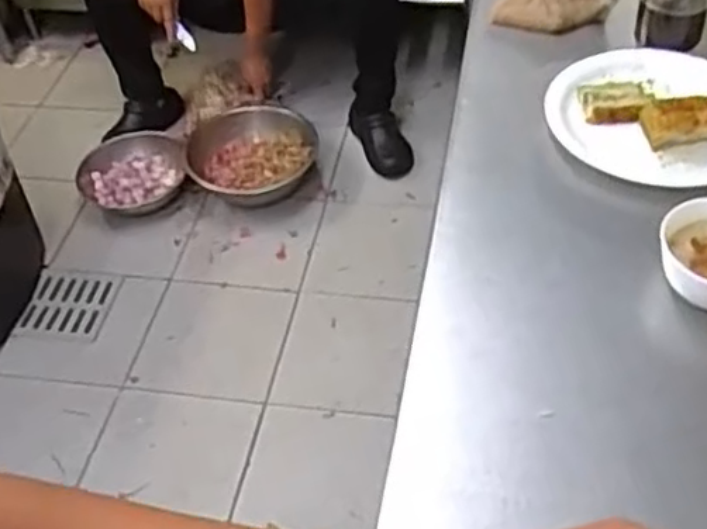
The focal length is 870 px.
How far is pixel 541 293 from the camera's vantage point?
758 millimetres

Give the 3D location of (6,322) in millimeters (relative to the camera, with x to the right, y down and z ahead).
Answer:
(-805, 135, 2041)

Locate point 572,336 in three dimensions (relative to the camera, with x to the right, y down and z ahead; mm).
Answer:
(185, 61, 729)

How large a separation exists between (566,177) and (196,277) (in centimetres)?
138.5

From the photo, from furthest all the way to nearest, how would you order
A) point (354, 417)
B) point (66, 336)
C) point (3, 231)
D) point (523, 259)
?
point (3, 231) → point (66, 336) → point (354, 417) → point (523, 259)

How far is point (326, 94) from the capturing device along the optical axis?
8.919ft

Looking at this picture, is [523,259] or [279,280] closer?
[523,259]

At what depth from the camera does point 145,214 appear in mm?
2239

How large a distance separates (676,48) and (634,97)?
135mm

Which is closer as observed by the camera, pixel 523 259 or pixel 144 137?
pixel 523 259

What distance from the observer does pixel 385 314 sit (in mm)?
1907

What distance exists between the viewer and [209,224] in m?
2.205

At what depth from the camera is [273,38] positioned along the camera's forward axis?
101.11 inches

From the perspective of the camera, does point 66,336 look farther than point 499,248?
Yes

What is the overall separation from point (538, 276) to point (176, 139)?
1787 mm

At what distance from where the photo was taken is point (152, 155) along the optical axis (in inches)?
90.93

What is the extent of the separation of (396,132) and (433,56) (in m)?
0.363

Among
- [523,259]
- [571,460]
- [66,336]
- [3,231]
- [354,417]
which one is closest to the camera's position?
[571,460]

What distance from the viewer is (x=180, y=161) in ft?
7.515

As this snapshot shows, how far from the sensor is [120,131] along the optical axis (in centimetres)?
240.6

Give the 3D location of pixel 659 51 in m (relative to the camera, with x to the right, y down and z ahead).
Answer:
(0.354, -0.247, 0.986)

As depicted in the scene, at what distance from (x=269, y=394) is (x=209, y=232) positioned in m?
0.554

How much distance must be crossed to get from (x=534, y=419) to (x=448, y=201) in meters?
0.251
